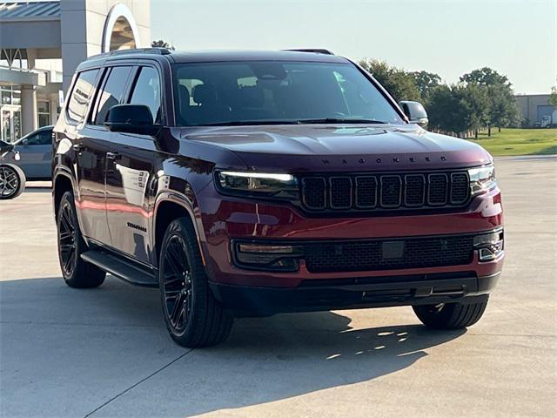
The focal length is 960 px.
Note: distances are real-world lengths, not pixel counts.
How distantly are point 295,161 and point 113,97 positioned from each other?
9.69 feet

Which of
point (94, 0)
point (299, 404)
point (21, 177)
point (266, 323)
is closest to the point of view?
point (299, 404)

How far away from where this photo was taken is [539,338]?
6.57 meters

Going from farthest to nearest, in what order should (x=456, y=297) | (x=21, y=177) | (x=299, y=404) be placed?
(x=21, y=177)
(x=456, y=297)
(x=299, y=404)

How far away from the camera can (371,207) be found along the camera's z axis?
18.5 ft

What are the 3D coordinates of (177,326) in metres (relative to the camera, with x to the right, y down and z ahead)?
(-0.67, 0.78, 6.34)

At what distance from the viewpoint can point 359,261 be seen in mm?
5656

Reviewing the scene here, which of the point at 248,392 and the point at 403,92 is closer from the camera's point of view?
the point at 248,392

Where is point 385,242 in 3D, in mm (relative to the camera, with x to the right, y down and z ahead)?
(637, 198, 5660)

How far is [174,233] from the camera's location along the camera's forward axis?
6.27m

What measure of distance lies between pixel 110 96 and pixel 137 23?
3512 cm

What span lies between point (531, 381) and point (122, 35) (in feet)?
124

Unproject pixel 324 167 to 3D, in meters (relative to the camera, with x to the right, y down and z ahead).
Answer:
(0.27, -0.24, 5.57)

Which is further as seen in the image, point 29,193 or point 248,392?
point 29,193

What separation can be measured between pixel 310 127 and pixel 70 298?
3012 millimetres

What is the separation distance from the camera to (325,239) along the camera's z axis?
5.58m

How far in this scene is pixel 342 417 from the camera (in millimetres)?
4797

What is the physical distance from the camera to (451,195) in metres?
5.81

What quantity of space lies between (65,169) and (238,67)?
234 centimetres

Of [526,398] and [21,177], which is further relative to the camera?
[21,177]

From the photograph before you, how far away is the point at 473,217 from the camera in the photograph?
5855 mm

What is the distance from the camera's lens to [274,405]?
501cm

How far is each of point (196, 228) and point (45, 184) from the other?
876 inches
